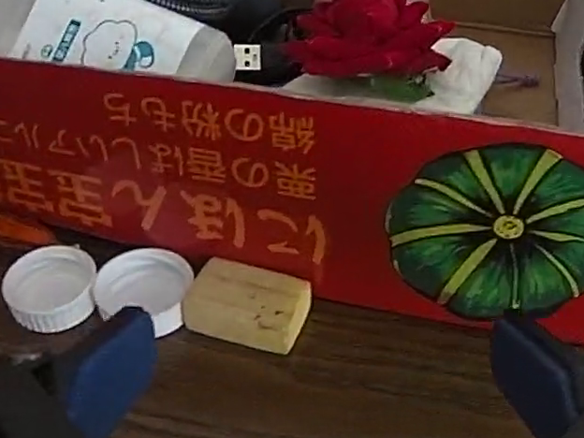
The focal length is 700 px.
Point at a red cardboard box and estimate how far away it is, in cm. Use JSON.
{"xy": [529, 204], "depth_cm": 16.5}
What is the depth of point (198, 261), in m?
0.209
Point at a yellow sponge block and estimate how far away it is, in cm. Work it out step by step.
Location: (242, 305)
Endpoints: (189, 291), (305, 320)
Size in pixels = √((305 - 189)² + (320 - 291)²) = 120 px
True size ≈ 3.4 cm
Distance from the camera = focal length × true size / size in pixels = 700 × 3.4 / 120 = 19.8 cm
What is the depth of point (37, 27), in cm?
21.0
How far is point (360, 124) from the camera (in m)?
0.164
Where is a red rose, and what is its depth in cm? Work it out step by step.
Location: (362, 31)
Endpoints: (300, 28), (452, 30)
Size in pixels = √((452 - 300)² + (30 - 28)²) = 152 px
True size ≈ 5.6 cm
Distance from the camera = focal length × true size / size in pixels = 700 × 5.6 / 152 = 25.8 cm
